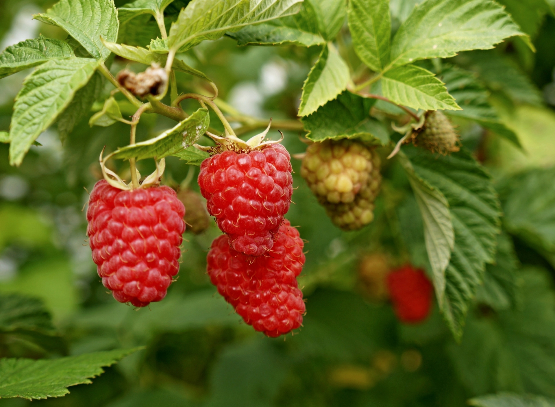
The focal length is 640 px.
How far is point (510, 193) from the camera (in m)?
0.210
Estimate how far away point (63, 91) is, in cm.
11.5
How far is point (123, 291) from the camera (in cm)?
12.2
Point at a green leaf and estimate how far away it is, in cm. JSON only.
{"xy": [465, 224], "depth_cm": 15.7}
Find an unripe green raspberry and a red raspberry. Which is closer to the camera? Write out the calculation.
Unripe green raspberry: at (344, 180), depth ≈ 14.6 cm
Red raspberry: at (135, 240), depth ≈ 12.2 cm
Compare the depths: 12.2 < 14.6
Closer to the camera: red raspberry
